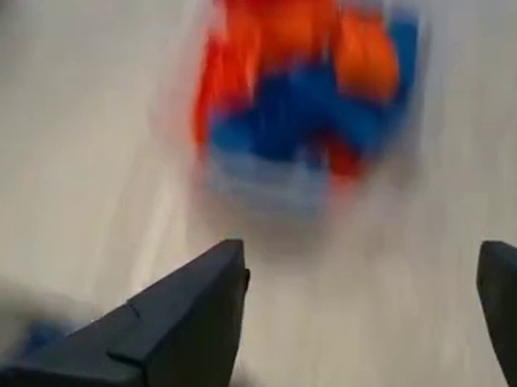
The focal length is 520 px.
> What distance separates the orange block located at <365, 50> from the camera?
A) 30.8 centimeters B) 56.7 centimeters
A
> need width of the orange block located at <365, 50>
A) 1.4 centimeters B) 3.9 centimeters C) 2.3 centimeters
B
